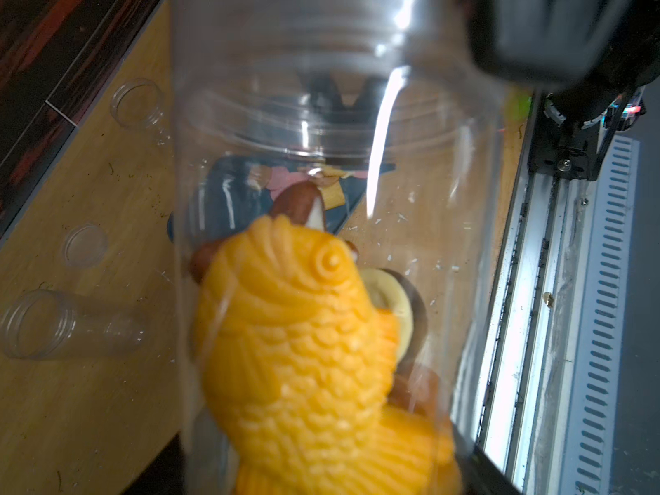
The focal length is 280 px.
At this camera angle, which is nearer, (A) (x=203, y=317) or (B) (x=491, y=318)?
(A) (x=203, y=317)

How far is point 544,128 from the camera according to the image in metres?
0.396

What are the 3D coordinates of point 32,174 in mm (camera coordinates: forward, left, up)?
(443, 502, 116)

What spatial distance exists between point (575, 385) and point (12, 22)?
0.839 meters

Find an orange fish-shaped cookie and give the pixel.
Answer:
(296, 343)

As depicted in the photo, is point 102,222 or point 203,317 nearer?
point 203,317

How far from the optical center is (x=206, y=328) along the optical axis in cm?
6.2

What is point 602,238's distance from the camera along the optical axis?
13.77 inches

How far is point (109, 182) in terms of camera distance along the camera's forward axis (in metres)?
0.434

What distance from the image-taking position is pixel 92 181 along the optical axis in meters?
0.437

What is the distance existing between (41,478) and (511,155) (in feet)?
2.346

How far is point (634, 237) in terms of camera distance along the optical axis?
1.140 feet

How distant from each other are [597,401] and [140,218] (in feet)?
1.995

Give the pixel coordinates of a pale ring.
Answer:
(385, 296)

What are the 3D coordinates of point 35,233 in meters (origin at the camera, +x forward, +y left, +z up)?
(0.416, 0.467, 0.021)

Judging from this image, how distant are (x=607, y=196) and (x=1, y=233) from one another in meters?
0.881

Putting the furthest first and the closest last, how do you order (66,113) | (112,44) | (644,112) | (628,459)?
(112,44) > (66,113) > (644,112) > (628,459)

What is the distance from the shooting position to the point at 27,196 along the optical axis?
17.46 inches

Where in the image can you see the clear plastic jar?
[335, 129]

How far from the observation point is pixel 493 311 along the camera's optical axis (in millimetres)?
339
